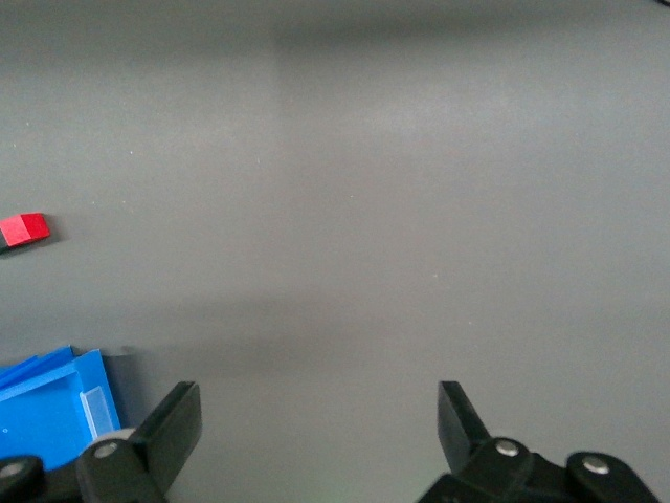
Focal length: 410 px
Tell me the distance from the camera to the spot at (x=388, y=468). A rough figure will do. 25 inches.
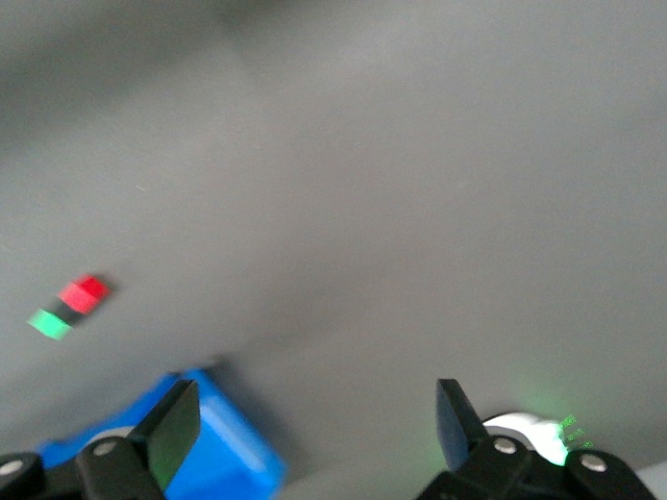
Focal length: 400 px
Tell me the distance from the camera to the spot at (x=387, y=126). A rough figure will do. 22 inches.
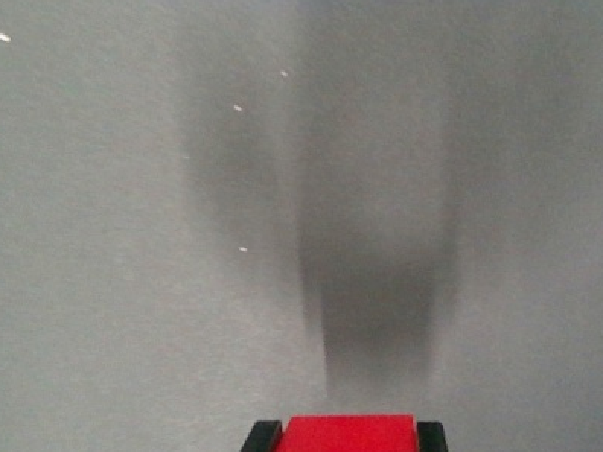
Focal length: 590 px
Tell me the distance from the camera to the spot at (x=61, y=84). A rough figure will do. 8 inches.
